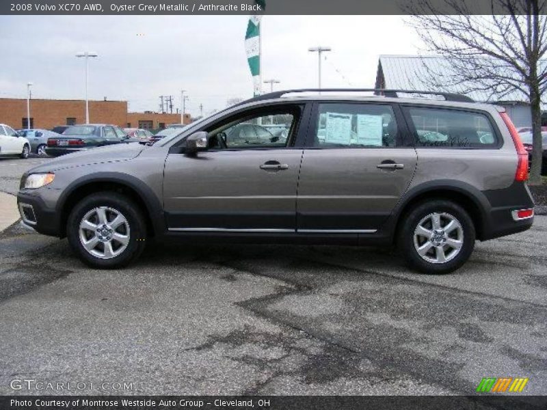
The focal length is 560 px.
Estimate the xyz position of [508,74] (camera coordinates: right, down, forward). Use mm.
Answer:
(5313, -2962, 12711)

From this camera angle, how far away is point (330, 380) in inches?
126

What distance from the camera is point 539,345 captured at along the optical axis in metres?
3.78

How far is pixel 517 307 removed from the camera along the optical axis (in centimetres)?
458

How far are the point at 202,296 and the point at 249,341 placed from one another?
1077 millimetres

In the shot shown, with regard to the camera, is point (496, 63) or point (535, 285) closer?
point (535, 285)

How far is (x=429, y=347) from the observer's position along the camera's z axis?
12.2ft

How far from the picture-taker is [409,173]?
17.8 feet

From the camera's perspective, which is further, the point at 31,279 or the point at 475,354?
the point at 31,279

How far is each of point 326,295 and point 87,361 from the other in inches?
84.1

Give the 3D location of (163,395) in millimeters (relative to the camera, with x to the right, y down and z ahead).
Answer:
(-588, 1020, 3010)

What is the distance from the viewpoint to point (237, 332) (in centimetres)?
393

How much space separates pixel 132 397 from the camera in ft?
9.80

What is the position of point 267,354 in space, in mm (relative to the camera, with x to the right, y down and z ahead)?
(-41, 949, 3553)

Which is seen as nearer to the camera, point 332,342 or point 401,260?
point 332,342

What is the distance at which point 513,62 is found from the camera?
1160 cm

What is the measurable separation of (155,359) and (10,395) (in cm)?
83

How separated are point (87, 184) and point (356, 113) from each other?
8.98ft

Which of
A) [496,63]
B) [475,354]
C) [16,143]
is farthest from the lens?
[16,143]

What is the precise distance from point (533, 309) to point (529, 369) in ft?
4.18

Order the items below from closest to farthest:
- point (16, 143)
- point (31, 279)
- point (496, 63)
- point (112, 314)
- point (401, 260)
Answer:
1. point (112, 314)
2. point (31, 279)
3. point (401, 260)
4. point (496, 63)
5. point (16, 143)

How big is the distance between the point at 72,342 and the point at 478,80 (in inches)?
425

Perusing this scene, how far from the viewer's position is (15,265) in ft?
18.9
